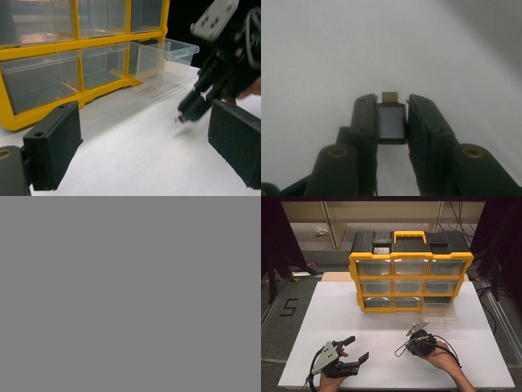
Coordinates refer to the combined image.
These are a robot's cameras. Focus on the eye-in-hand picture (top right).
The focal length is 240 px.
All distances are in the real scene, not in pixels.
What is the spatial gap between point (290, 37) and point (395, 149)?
10.0cm

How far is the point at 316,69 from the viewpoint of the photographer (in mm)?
149

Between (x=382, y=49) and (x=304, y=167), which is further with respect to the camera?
(x=382, y=49)

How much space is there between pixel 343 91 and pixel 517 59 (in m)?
0.116

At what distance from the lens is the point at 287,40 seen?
0.497 ft

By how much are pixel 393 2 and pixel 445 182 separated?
13.1 centimetres

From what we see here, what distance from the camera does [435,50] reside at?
0.160m

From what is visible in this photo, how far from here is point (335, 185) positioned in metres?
0.055

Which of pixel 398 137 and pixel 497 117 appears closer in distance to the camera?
pixel 398 137

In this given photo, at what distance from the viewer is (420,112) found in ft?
0.284

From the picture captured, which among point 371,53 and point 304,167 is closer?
point 304,167

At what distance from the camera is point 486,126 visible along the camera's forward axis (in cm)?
15.0

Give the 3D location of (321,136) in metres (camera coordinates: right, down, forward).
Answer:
(-0.042, 0.023, 0.138)

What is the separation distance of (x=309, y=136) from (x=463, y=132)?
0.303 ft

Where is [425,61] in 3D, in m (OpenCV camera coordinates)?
(0.022, -0.024, 0.157)

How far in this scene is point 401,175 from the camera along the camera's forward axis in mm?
137

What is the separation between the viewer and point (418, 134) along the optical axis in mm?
83
